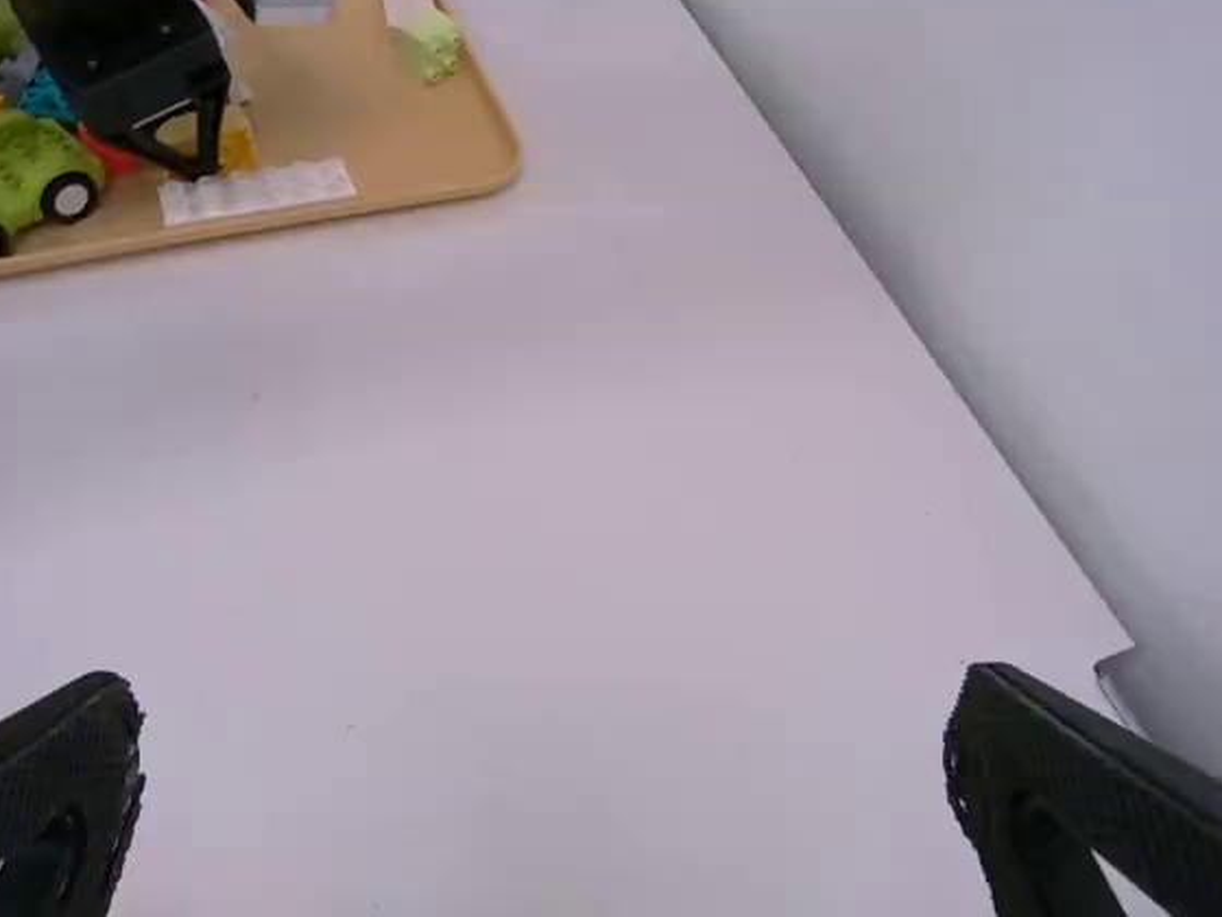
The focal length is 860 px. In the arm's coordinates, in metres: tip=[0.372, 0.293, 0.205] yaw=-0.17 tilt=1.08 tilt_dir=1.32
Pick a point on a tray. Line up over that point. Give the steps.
Tray: pixel (487, 151)
Going straight down, the gripper lands: below the image
Gap right in the image ≈ -0.002 m
Gap up in the image ≈ 0.384 m
Image right, in the arm's axes = (cos(yaw), sin(yaw)) = (cos(-0.17), sin(-0.17)) = (0.986, -0.169)
Image up, in the arm's axes = (-sin(yaw), cos(yaw)) = (0.169, 0.986)
Move = gap right × image right + gap up × image up = -0.002 × (0.986, -0.169) + 0.384 × (0.169, 0.986) = (0.063, 0.379) m
Target = tip + move = (0.372, 0.293) + (0.063, 0.379) = (0.435, 0.672) m
Length of the move = √(0.063² + 0.379²) = 0.384 m
Lined up before the move (within 0.02 m)? 0.384 ≥ 0.02, so no
